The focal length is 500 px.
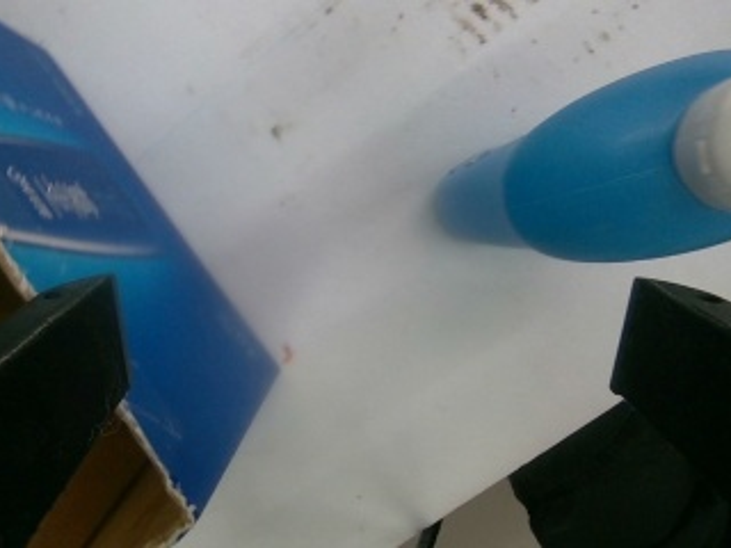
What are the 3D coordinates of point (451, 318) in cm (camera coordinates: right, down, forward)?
(5.1, 2.7, 30.8)

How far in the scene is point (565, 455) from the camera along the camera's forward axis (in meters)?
0.429

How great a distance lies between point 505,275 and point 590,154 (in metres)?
0.172

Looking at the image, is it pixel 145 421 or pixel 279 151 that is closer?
pixel 145 421

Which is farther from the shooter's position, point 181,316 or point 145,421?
point 181,316

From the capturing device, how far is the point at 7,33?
9.50 inches

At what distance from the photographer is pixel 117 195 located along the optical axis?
0.242 m

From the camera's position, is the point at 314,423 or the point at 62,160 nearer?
the point at 62,160

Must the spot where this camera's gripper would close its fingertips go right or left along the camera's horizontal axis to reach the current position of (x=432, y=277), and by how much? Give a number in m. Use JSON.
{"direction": "right", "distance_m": 0.041}

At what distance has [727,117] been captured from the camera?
116mm

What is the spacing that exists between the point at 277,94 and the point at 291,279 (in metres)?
0.111

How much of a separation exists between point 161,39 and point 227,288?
0.509ft

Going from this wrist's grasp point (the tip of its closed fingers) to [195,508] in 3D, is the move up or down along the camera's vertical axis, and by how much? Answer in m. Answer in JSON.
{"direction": "down", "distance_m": 0.065}

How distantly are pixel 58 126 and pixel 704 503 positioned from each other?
511mm

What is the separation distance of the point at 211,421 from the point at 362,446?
5.75 inches

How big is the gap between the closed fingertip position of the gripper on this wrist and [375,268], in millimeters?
190

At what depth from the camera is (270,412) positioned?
31.0 centimetres

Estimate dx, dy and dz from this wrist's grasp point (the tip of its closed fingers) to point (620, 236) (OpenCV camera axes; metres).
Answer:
(0.071, -0.018, 0.029)

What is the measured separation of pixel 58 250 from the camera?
16.3 centimetres

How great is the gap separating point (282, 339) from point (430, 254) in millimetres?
105

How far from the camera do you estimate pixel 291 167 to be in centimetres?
29.6

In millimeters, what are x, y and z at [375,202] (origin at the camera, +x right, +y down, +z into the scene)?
(5, -43, 300)

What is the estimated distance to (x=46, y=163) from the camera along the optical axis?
0.192 meters

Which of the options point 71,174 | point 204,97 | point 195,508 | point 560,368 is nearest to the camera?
point 195,508

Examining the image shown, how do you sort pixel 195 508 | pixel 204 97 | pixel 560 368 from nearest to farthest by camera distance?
pixel 195 508
pixel 204 97
pixel 560 368

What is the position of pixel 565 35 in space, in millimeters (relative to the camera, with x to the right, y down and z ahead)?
(114, -137, 294)

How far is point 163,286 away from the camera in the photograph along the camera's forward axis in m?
0.226
